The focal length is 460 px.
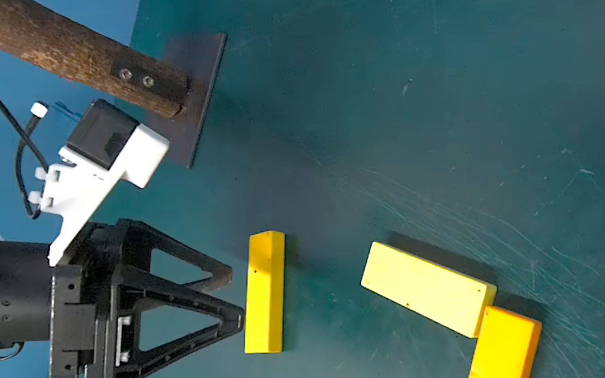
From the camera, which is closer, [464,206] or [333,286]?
[464,206]

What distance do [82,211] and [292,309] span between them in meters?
0.15

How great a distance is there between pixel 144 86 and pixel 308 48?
216 mm

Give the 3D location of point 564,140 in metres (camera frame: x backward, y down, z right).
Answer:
(-0.231, -0.025, 0.143)

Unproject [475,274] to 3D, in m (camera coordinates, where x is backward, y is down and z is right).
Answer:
(-0.252, 0.046, 0.102)

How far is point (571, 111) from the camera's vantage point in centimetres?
23.3

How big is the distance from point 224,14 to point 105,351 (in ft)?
1.28

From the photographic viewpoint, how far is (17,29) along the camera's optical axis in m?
0.50

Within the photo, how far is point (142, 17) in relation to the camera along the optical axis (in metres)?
0.76

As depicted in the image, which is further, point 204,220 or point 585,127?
point 204,220

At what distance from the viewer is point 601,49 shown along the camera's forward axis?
229 millimetres

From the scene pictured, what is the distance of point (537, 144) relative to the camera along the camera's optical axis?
0.797 ft

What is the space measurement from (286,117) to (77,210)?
0.19 m

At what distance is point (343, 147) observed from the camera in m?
0.37

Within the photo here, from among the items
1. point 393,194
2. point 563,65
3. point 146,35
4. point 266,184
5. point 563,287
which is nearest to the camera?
point 563,287

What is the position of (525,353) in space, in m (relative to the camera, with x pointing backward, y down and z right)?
(-0.207, 0.077, 0.112)

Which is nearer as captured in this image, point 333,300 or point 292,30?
point 333,300

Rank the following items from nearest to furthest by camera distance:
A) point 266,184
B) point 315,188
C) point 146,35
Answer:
point 315,188, point 266,184, point 146,35

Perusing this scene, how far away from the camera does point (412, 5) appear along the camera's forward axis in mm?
347

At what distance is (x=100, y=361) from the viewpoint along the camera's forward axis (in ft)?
0.93

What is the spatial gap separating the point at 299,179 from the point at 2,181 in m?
0.56

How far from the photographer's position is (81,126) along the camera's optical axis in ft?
1.00

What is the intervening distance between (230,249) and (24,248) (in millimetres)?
167
